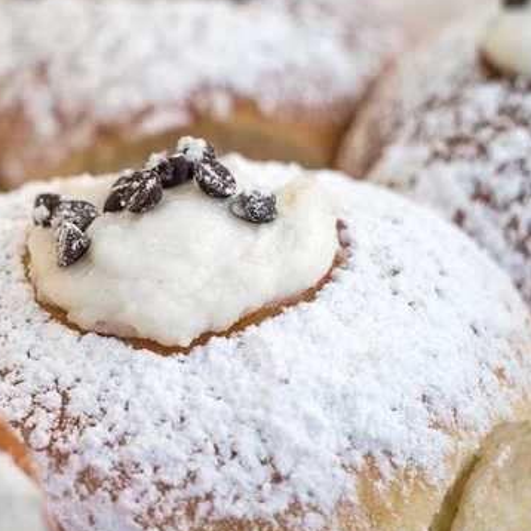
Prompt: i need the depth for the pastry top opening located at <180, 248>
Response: Approximately 23.4 centimetres.

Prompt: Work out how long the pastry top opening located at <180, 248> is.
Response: It measures roughly 3.7 centimetres.

